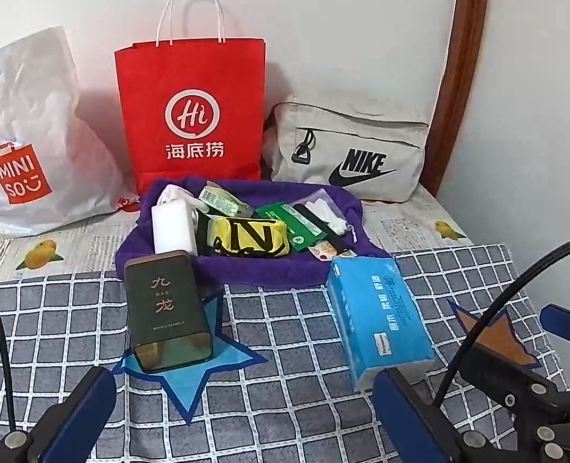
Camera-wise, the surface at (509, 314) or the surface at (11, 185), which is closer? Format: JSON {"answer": "surface at (11, 185)"}
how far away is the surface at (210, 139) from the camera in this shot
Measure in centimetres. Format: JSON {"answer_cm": 51.0}
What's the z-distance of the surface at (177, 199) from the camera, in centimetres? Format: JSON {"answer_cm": 43.4}
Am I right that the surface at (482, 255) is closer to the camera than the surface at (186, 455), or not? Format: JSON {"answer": false}
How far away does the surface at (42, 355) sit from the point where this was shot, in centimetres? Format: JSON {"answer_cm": 28.4}
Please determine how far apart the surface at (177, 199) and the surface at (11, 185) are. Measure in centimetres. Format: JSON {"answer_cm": 26.5}
